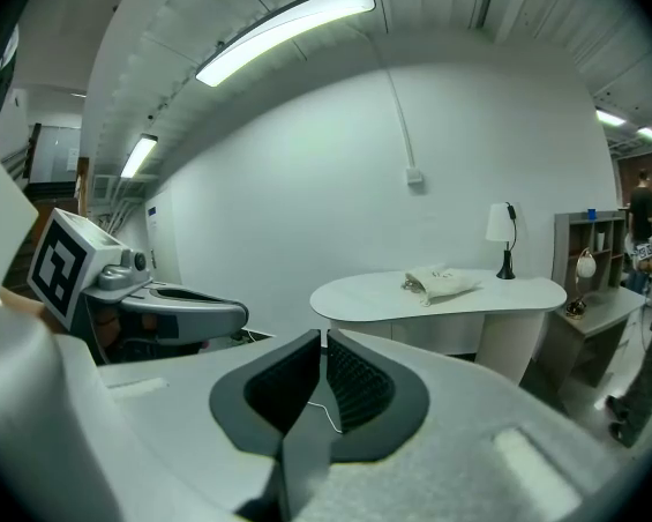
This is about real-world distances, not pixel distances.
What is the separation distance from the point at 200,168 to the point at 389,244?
2.158 m

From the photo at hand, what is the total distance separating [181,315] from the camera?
0.105m

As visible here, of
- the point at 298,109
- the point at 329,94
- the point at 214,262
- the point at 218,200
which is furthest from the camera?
the point at 214,262

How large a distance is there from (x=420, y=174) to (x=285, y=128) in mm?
1061

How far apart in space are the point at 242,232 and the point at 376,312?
1.360 meters

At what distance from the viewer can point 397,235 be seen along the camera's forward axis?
1.037 m

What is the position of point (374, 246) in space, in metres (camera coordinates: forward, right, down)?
(1.106, 0.316, -0.092)

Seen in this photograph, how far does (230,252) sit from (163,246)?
180.5cm

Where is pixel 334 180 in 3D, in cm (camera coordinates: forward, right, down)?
(109.9, 5.5, -54.1)

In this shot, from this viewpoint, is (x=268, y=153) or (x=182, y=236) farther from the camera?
(x=182, y=236)

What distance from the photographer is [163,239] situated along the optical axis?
2.191m

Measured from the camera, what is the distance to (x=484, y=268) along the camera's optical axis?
34.26 inches

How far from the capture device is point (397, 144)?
89.9 centimetres

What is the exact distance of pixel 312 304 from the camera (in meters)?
0.794

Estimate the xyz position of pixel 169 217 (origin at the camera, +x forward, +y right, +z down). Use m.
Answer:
(2.045, -2.377, -0.605)

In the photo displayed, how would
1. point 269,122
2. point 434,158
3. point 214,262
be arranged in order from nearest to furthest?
point 434,158 → point 269,122 → point 214,262

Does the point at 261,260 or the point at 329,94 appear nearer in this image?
the point at 329,94

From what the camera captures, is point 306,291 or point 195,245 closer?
point 306,291

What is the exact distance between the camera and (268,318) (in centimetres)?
160.8

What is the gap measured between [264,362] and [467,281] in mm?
844

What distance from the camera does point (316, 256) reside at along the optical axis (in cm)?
127.3

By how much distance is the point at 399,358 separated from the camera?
0.236 ft

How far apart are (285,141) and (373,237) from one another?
99.5 centimetres
